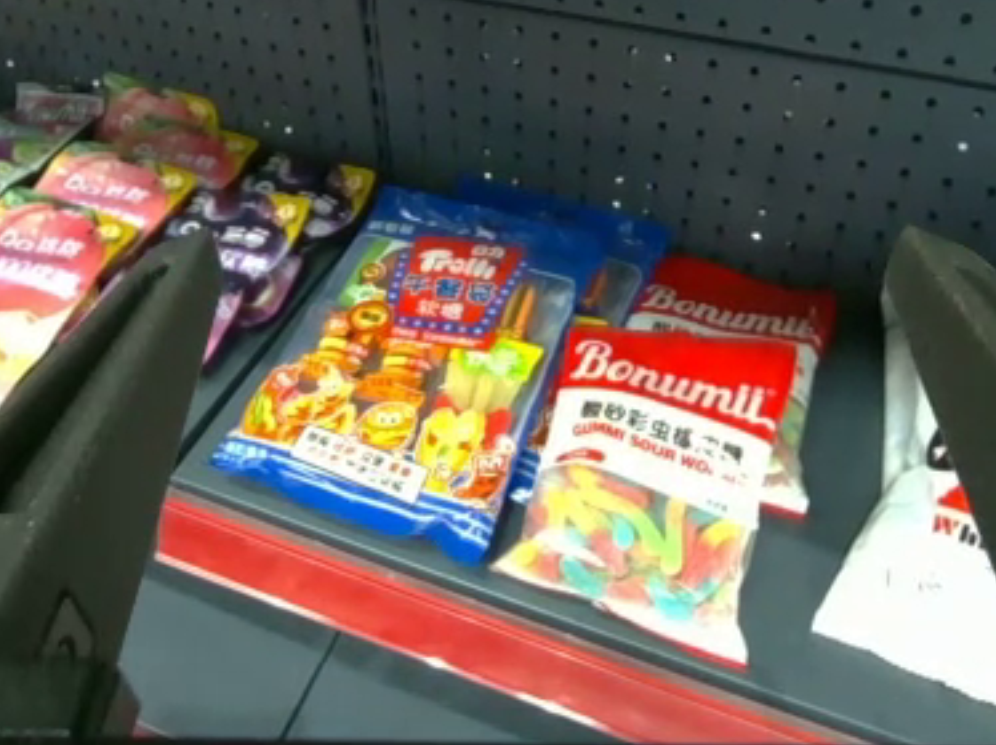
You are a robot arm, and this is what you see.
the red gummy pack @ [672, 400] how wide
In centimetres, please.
11.0 cm
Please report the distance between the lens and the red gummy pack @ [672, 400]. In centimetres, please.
47.0 cm
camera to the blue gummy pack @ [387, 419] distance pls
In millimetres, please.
476 mm
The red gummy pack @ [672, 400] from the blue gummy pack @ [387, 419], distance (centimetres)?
15.3 cm
